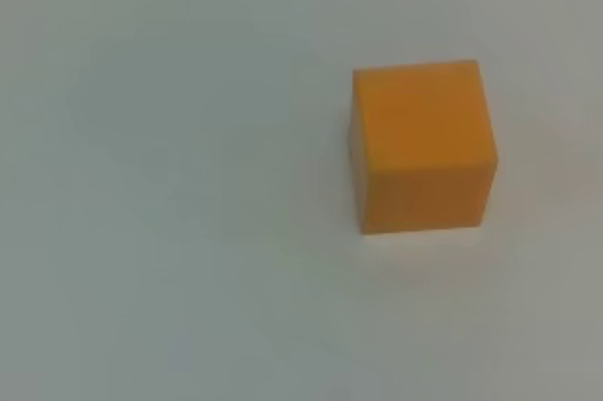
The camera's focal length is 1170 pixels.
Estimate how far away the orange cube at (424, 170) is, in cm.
38.1
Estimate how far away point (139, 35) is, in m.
0.448
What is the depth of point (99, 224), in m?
0.407
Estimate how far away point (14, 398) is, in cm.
37.7
